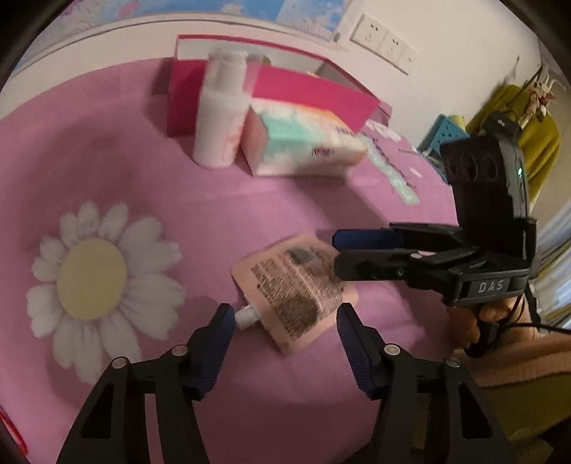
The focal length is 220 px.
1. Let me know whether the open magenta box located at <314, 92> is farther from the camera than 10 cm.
yes
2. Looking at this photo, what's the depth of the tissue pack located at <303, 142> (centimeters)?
18.0
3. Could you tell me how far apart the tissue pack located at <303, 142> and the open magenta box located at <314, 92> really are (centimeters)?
10.3
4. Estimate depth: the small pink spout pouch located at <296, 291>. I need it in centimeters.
14.2
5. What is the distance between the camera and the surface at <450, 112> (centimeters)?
59.4
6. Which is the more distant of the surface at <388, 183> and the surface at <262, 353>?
surface at <388, 183>
